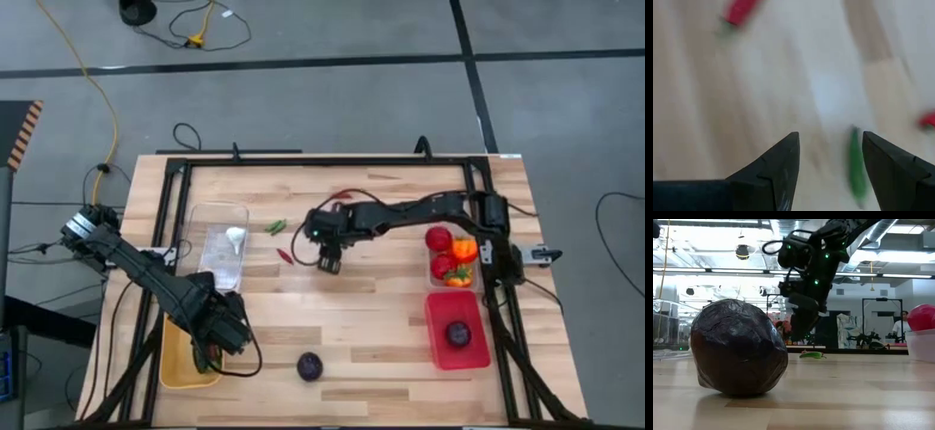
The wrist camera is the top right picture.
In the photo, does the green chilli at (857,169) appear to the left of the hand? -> nope
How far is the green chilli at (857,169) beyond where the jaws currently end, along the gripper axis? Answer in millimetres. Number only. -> 30
